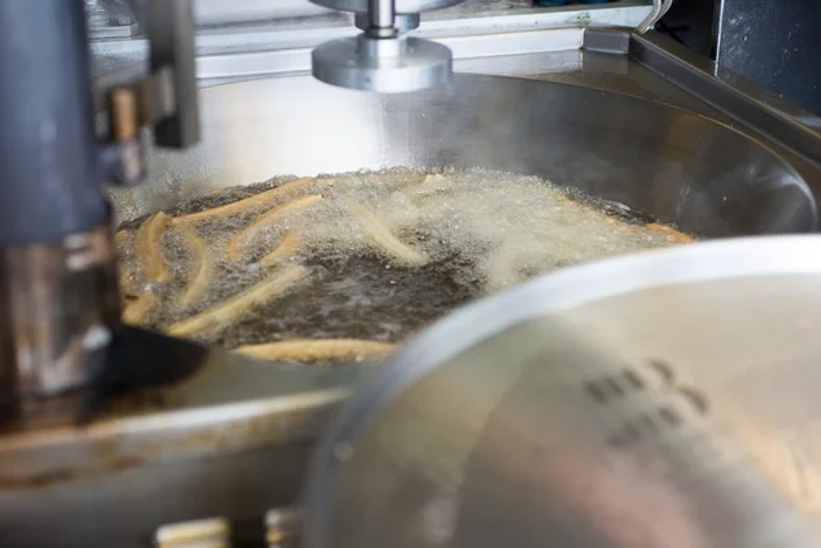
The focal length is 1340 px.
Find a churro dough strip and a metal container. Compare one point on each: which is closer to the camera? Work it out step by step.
Churro dough strip: at (319, 350), depth: about 86.4 cm
Metal container: at (493, 140), depth: about 124.6 cm
Comparison: 86.4 < 124.6
Closer to the camera: churro dough strip
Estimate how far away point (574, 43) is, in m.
1.344
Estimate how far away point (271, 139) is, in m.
1.231
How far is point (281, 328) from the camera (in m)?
0.965
